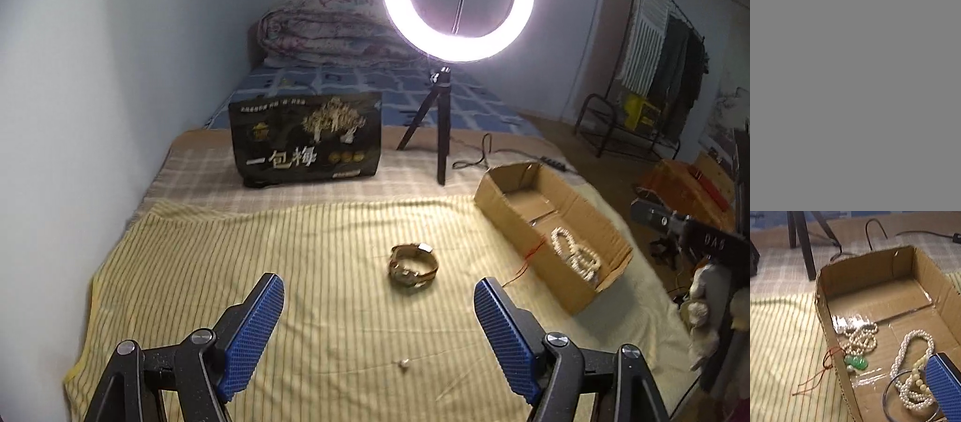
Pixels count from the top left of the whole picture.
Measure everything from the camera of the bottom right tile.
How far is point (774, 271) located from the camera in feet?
1.569

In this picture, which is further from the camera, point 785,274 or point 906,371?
point 785,274

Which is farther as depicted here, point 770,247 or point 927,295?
point 770,247

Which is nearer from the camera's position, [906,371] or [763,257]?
[906,371]

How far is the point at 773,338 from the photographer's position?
367 millimetres

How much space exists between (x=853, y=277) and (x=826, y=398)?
19.4 centimetres

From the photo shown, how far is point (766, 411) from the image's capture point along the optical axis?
0.949 feet

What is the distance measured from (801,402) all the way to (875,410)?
0.092 m

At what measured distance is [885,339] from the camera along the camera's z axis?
1.132 ft

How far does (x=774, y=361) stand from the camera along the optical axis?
339 mm

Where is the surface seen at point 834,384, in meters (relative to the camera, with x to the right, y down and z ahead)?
(-0.025, 0.088, 0.310)

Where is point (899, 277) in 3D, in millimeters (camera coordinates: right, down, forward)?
(77, -65, 419)

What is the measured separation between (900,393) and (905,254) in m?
0.224

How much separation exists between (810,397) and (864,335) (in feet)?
0.371

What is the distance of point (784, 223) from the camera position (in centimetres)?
63.4

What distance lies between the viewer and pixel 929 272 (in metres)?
0.366

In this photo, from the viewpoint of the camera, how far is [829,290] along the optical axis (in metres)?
0.395

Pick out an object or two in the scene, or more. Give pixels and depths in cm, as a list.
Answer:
- green pendant [857,363]: 32.2 cm
